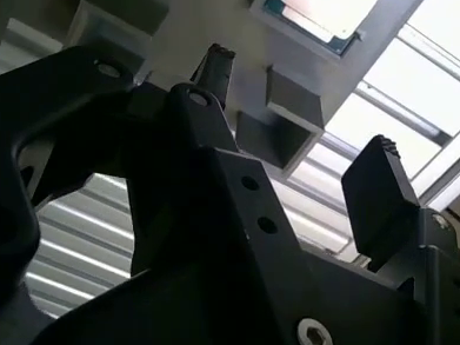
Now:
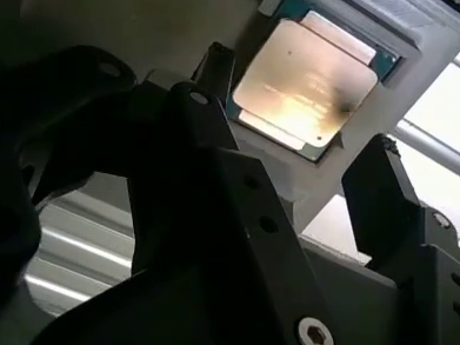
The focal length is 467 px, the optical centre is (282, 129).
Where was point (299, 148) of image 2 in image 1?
[328, 41]
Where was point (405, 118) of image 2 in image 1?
[409, 23]
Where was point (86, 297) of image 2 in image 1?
hidden
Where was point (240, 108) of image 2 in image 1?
[284, 5]
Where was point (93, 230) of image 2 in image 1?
hidden
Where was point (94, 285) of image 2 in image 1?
hidden
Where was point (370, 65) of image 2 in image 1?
out of view
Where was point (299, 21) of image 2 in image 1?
out of view
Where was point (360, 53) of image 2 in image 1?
out of view
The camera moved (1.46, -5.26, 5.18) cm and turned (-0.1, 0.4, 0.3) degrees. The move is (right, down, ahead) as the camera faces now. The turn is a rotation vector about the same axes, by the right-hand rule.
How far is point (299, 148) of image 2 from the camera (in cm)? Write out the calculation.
In image 1: (328, 41)
Lens distortion: small
Corrected for the turn = (328, 41) rotated by (0.1, -0.4, -0.3) degrees = (324, 40)
Disparity in y = 40 - 148 = -108 px
Pixels from centre = 40 - 129 = -89 px
Depth = (focal length × move down - pixels from centre × move ahead) / disparity = (467 × (-5.26) - (-89) × 5.18) / (-108) = (-2456.42 - (-461.02)) / (-108) = -1995.4 / (-108) = 18.5 cm
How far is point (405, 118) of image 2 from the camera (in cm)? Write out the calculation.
In image 1: (409, 23)
Lens distortion: small
Corrected for the turn = (409, 23) rotated by (0.1, -0.4, -0.3) degrees = (405, 22)
Disparity in y = 22 - 118 = -96 px
Pixels from centre = 22 - 129 = -107 px
Depth = (focal length × move down - pixels from centre × move ahead) / disparity = (467 × (-5.26) - (-107) × 5.18) / (-96) = (-2456.42 - (-554.26)) / (-96) = -1902.16 / (-96) = 19.8 cm
